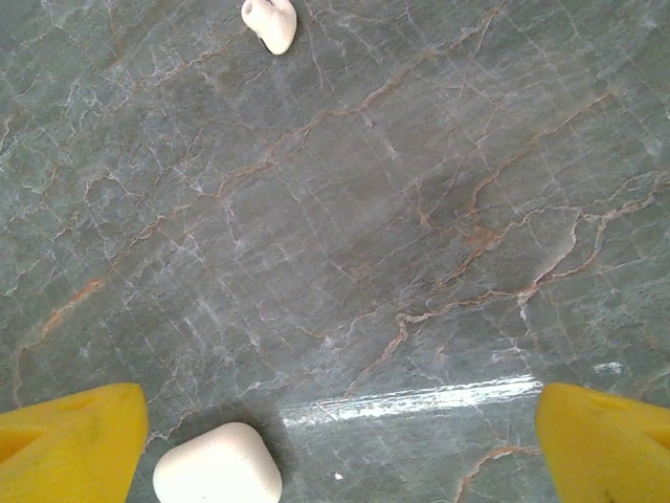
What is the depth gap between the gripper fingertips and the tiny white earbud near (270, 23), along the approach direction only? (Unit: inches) Estimated 4.3 in.
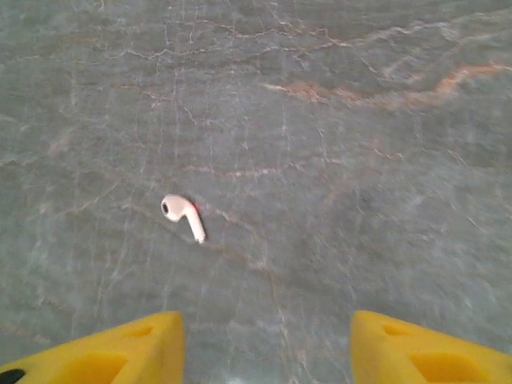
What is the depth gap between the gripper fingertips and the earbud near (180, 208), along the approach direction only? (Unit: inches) Estimated 4.9 in.
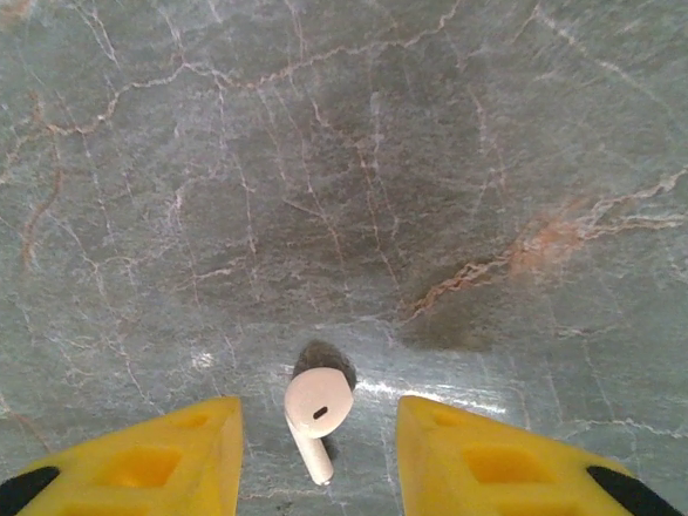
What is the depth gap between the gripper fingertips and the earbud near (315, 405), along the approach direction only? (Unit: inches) Estimated 0.4 in.
